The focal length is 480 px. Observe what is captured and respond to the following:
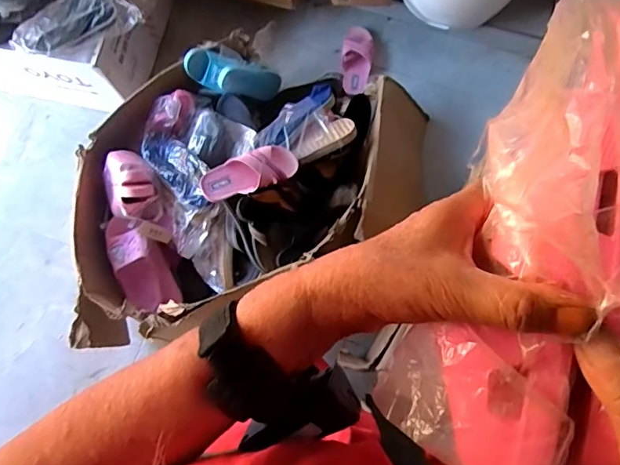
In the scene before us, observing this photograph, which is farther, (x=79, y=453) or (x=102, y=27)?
(x=102, y=27)

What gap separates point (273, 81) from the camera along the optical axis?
1.392 m

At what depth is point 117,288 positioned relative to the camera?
1.165m

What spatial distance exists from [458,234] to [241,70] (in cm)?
114.1

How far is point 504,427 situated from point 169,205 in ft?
3.463

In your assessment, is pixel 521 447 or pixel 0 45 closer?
pixel 521 447

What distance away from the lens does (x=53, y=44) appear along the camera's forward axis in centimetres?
121.4

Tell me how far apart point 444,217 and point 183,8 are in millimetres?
1585

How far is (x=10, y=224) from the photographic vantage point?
140.0cm

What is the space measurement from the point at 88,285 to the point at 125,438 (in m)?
0.941

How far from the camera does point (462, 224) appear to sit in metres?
0.241

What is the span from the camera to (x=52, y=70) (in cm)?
132.0

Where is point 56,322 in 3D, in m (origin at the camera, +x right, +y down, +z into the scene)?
(-0.710, 0.252, 1.348)

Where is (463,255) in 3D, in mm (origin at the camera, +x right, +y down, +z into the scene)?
(74, 11, 231)

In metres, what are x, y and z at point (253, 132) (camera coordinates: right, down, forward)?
(-0.144, -0.257, 1.223)

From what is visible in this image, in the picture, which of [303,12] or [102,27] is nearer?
[102,27]

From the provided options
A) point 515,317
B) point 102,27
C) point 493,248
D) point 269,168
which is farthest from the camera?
point 102,27

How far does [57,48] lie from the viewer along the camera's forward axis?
1.208m

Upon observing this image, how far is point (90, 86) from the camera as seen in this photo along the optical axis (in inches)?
52.74

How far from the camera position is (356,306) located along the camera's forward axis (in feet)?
0.756

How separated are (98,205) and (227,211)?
320mm

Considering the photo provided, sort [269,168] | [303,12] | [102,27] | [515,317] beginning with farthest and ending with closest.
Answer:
[303,12] > [102,27] > [269,168] > [515,317]

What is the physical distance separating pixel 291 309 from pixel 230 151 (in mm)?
1052
